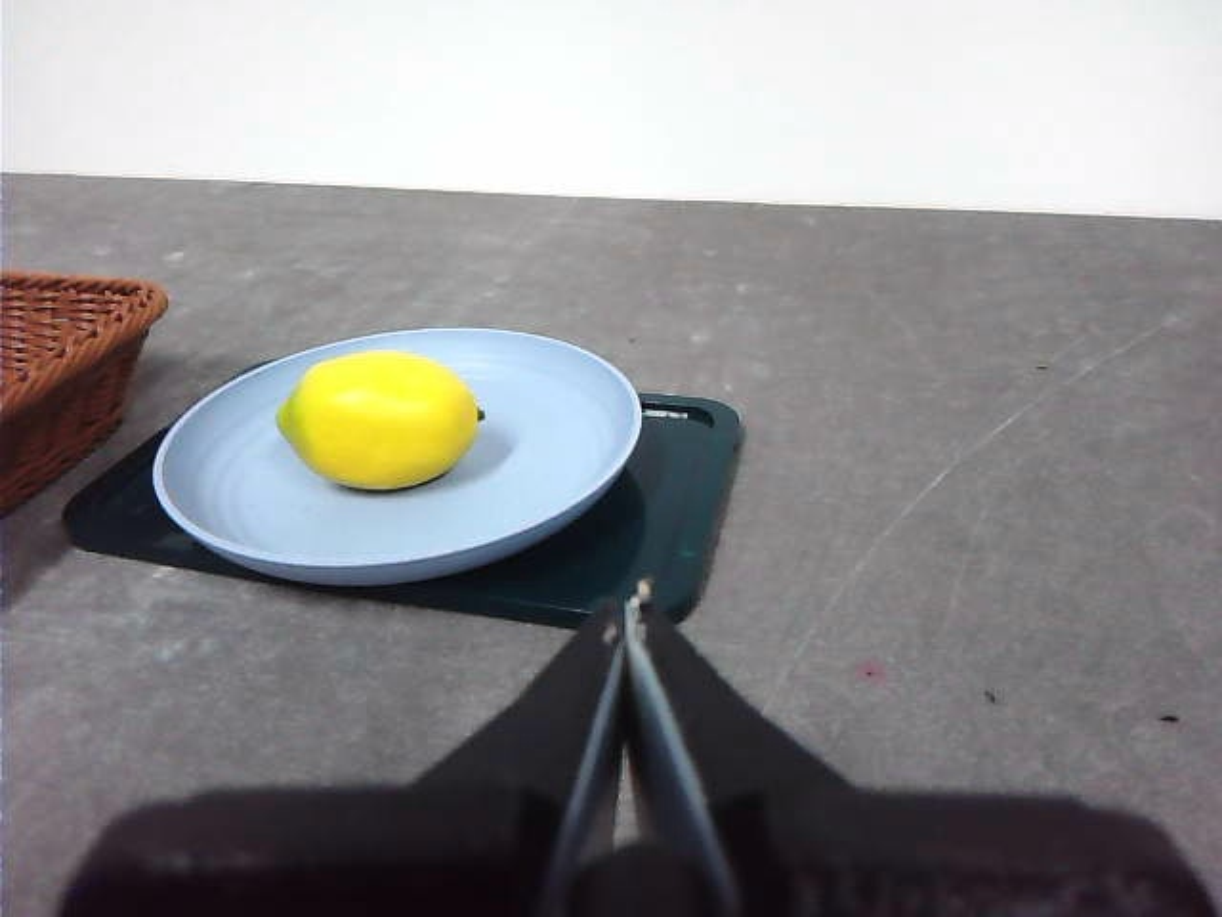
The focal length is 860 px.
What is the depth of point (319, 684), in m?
0.285
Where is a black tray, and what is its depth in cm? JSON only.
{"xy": [678, 509], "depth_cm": 35.5}
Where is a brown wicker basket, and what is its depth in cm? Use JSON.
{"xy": [60, 365], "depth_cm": 35.3}
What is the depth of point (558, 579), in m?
0.320
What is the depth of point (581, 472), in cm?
36.3
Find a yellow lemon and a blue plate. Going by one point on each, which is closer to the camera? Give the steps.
Yellow lemon: pixel (380, 419), depth ≈ 33.4 cm
Blue plate: pixel (554, 430), depth ≈ 39.5 cm
Comparison: 33.4 < 39.5
Closer to the camera: yellow lemon
